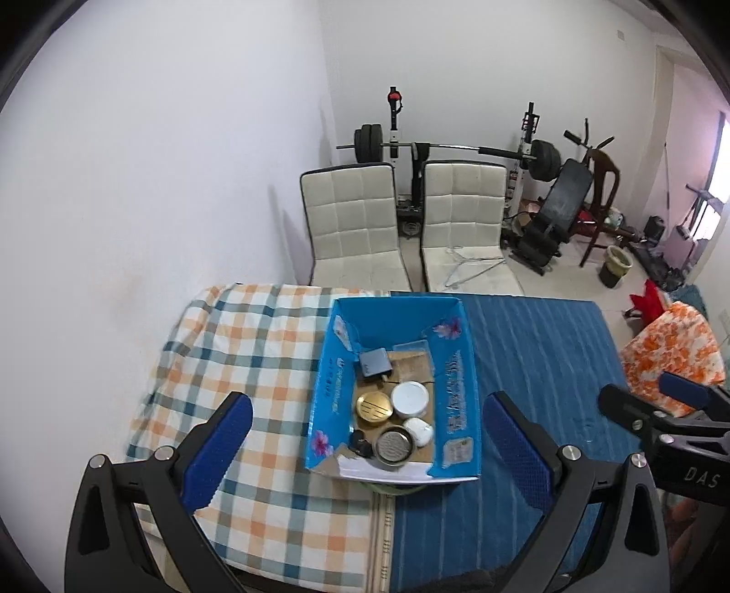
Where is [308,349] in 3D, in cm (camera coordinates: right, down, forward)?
(-13.0, 8.6, 60.9)

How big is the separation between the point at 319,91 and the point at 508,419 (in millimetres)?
2033

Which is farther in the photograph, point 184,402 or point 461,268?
point 461,268

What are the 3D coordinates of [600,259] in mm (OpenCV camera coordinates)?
(2030, -440, 1776)

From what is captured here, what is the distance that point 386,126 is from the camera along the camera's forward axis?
1.806 metres

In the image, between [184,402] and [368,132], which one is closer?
[184,402]

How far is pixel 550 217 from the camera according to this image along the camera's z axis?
154.4 centimetres

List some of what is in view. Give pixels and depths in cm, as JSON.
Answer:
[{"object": "checked cloth", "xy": [237, 347], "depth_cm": 62.0}, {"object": "metal strainer cup", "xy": [393, 446], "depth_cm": 40.0}, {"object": "white earbud case", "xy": [419, 430], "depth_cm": 45.1}, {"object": "blue striped cloth", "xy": [548, 365], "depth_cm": 52.6}, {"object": "open blue cardboard box", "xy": [456, 379], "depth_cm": 46.5}, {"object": "white round tin", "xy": [411, 398], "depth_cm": 48.2}]

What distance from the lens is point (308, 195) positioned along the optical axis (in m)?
1.080

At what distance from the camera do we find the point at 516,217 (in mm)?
1916

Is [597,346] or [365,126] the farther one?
[365,126]

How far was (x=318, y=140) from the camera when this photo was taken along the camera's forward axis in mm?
1574

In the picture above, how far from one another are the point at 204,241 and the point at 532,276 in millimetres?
1906

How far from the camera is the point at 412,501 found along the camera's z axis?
392 millimetres

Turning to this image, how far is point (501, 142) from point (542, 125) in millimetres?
419

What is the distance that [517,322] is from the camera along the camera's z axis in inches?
23.85

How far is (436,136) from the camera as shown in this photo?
71.89 inches

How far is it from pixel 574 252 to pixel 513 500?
2262 mm
